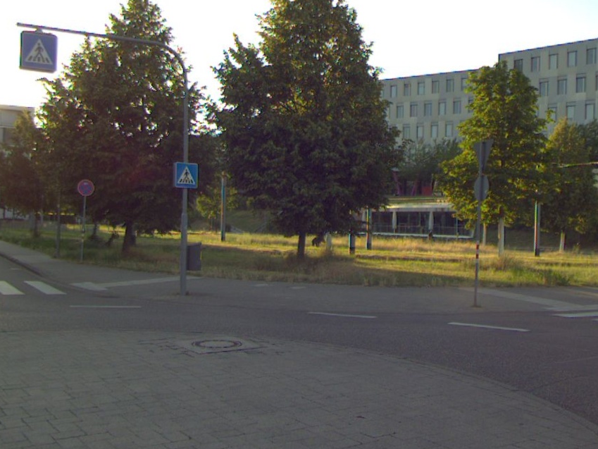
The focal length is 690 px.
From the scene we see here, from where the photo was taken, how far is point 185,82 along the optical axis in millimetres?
32858

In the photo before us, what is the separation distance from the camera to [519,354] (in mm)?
8983

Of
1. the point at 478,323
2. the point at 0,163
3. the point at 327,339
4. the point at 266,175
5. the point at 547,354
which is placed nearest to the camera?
the point at 547,354

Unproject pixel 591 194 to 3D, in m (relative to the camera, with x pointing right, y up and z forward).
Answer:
(22.96, 2.27, 54.44)

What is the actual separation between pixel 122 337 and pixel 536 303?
33.9 feet

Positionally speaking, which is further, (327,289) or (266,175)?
(266,175)

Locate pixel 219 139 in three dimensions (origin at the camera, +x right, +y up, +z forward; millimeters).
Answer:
(-3040, 3128, 26438)

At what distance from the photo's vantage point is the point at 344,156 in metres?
22.5

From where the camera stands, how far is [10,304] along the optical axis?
13960 mm

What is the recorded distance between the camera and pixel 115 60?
1169 inches

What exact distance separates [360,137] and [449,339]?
625 inches

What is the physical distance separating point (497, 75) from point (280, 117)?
10.5 metres

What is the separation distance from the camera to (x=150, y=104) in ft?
94.9

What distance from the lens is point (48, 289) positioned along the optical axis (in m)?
17.4

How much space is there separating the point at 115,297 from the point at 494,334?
9014 millimetres

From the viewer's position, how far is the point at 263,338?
32.0 ft

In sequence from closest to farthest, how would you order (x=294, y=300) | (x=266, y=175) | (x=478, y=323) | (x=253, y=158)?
(x=478, y=323)
(x=294, y=300)
(x=266, y=175)
(x=253, y=158)

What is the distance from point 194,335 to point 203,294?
23.7ft

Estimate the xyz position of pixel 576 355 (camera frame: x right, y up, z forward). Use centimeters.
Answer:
(359, -163, 897)

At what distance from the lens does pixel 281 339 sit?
976 centimetres

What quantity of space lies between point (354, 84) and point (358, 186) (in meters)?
3.45

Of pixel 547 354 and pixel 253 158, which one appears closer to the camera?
pixel 547 354

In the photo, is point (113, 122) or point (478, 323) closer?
point (478, 323)
